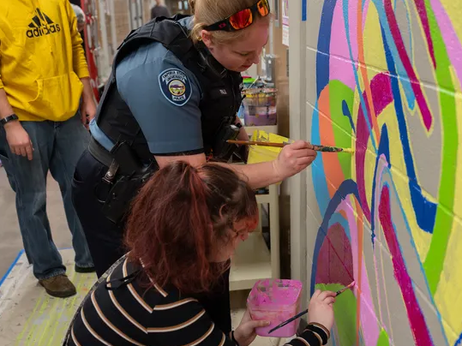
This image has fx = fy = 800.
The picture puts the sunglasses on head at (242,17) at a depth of 6.5 ft.
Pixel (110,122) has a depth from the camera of 7.1 ft.
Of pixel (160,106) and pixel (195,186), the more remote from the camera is pixel (160,106).
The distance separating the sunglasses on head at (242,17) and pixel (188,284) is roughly 2.2 ft.
